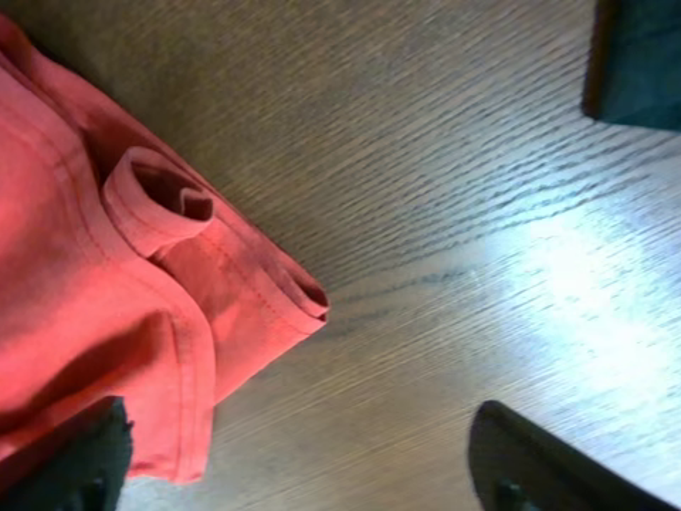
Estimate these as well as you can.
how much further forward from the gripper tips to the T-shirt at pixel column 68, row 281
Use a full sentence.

The gripper's remaining advance to be level with the T-shirt is 7.3 centimetres.

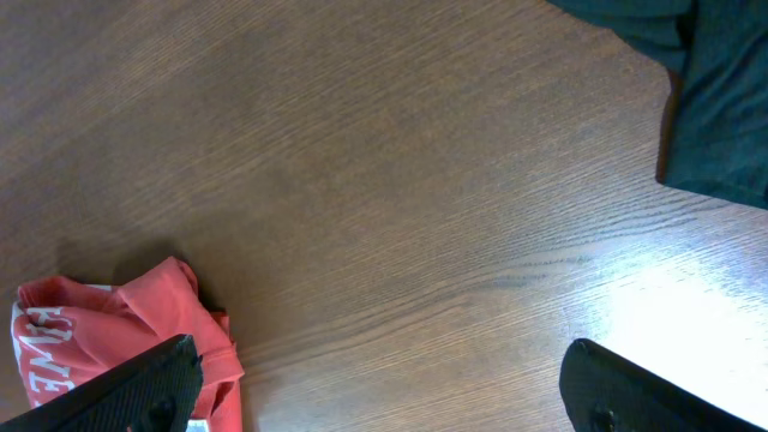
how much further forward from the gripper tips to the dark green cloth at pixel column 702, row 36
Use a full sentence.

The gripper's remaining advance to be level with the dark green cloth is 19.6 centimetres.

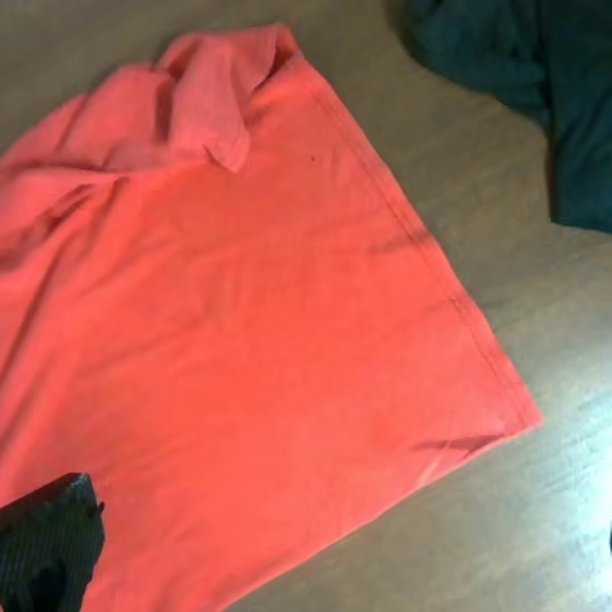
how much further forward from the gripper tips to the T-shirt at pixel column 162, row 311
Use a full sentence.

The gripper's remaining advance to be level with the T-shirt at pixel column 162, row 311 is 31.7 centimetres.

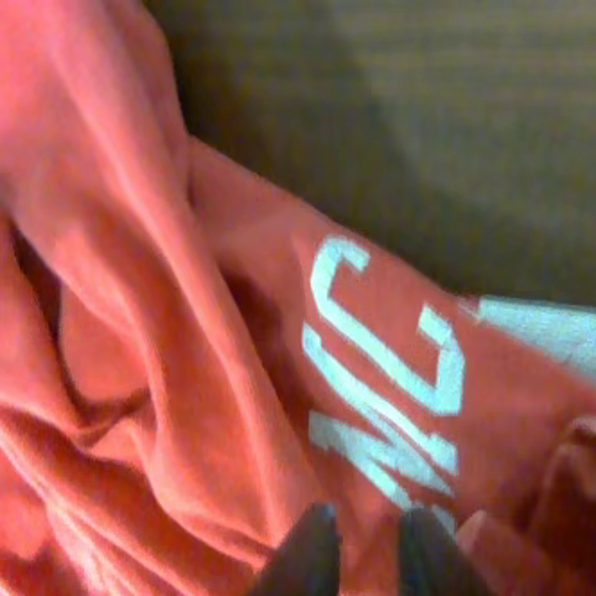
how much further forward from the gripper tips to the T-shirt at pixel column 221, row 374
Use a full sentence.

The gripper's remaining advance to be level with the T-shirt is 4.0 centimetres.

